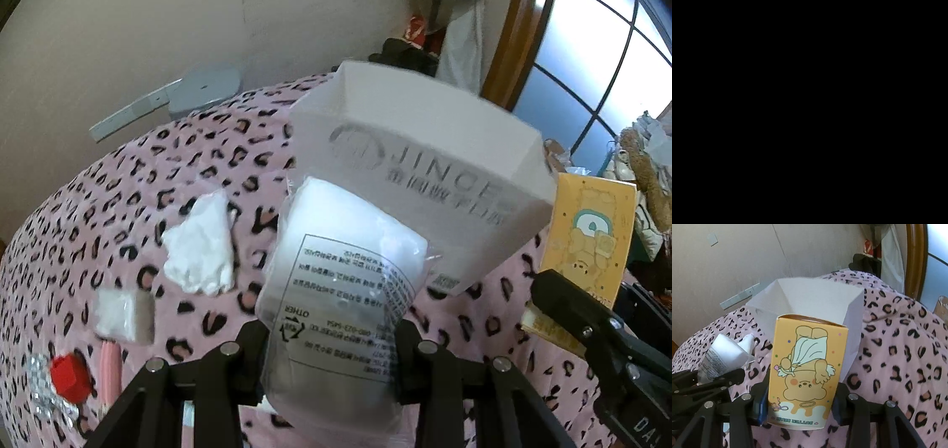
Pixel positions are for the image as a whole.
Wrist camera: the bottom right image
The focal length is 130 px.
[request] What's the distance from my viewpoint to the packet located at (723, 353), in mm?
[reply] Estimated at 144 millimeters.
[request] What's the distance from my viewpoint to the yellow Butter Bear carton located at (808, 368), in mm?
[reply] Estimated at 83 millimeters.
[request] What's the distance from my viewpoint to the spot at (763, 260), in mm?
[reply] Estimated at 1005 millimeters.
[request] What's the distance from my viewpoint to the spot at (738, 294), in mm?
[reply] Estimated at 1152 millimeters.
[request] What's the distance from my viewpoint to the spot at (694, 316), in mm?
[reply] Estimated at 1102 millimeters.
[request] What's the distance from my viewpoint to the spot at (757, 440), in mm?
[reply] Estimated at 203 millimeters.
